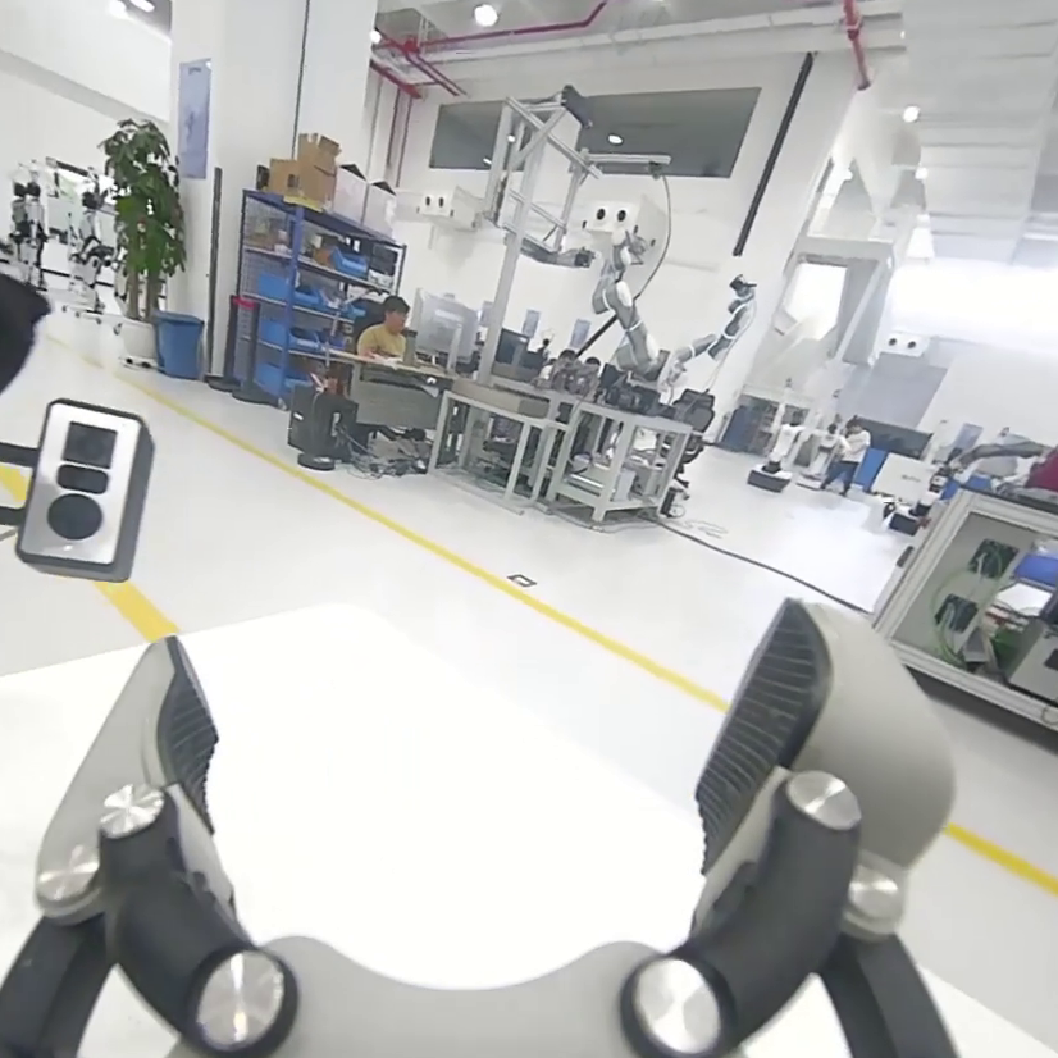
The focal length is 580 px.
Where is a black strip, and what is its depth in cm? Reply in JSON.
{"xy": [805, 72], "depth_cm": 512.4}
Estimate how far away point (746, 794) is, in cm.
7.9
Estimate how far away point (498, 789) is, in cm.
48.5
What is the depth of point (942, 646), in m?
2.671
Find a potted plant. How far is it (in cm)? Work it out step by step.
Position in the image: (144, 176)
Edge pixels: (118, 241), (184, 235)
Apparent size = √((184 − 118)² + (241 − 235)²) = 66 px
Real size ≈ 52.9 cm
Distance = focal length × real size / apparent size = 580 × 52.9 / 66 = 464.9 cm
